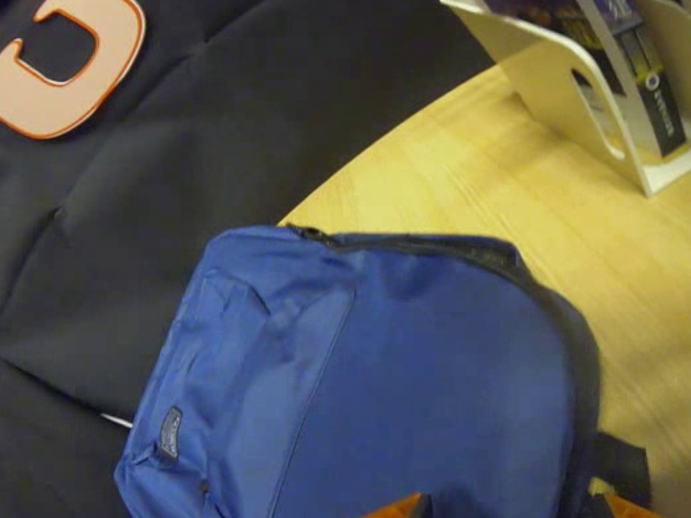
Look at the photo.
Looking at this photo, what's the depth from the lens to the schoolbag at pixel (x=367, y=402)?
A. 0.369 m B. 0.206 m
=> B
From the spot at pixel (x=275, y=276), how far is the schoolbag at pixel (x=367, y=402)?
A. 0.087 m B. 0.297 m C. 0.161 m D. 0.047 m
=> C
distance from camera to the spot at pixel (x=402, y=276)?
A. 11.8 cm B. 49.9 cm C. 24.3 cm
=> C
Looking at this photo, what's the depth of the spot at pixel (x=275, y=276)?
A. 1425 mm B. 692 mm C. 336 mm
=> C
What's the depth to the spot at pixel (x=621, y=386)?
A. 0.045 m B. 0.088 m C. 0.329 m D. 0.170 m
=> D
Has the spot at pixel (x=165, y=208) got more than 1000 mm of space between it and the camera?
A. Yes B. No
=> B
